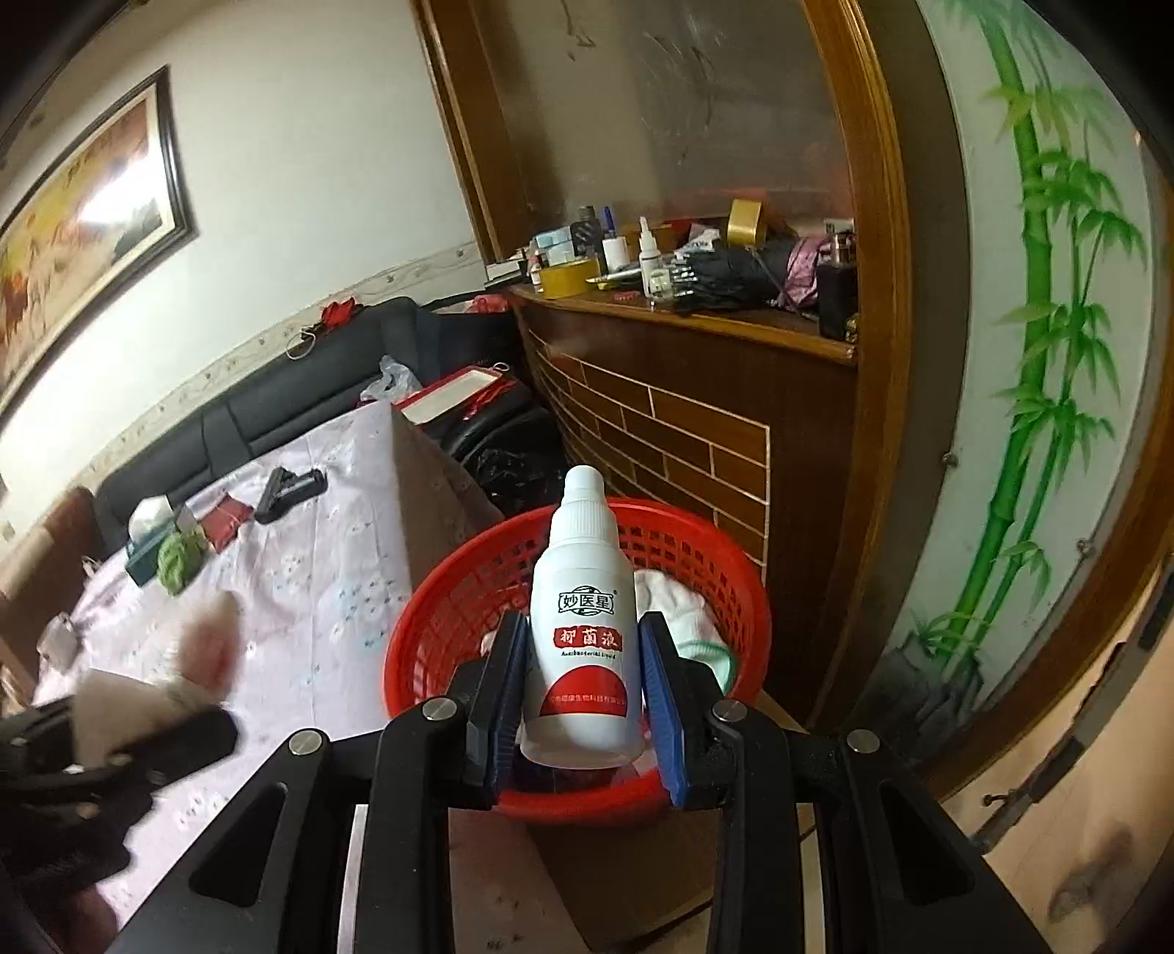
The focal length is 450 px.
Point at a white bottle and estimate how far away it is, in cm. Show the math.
Location: (584, 624)
Edge pixels: (529, 623), (638, 615)
Size in the image = sqrt((638 - 529)**2 + (623 - 615)**2) = 109 px
True size ~ 2.8 cm
Depth = focal length * true size / size in the image = 450 * 2.8 / 109 = 11.6 cm
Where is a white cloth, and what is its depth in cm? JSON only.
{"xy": [676, 602], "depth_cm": 27.6}
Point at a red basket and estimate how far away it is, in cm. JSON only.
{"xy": [470, 588], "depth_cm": 29.5}
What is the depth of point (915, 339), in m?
0.256
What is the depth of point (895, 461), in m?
0.320
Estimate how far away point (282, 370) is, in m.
1.349
